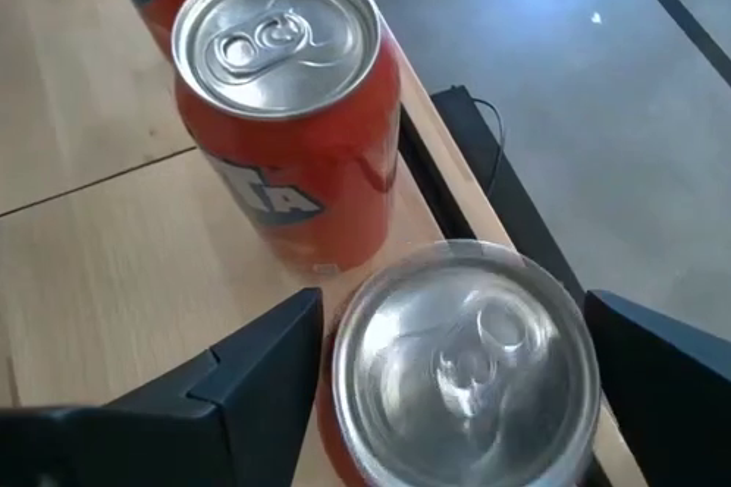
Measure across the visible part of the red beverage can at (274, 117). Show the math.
Real span ≈ 5.8 cm
Opposite edges: (184, 117), (397, 117)
Span in the image = 397 − 184 = 213 px
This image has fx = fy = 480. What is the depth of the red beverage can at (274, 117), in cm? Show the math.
Distance = focal length × real span ÷ span in the image = 480 × 5.8 ÷ 213 = 13.1 cm
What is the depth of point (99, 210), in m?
0.236
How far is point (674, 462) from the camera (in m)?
0.075
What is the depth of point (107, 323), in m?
0.217
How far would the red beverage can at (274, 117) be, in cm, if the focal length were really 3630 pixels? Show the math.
Distance = focal length × real span ÷ span in the image = 3630 × 5.8 ÷ 213 = 98.8 cm
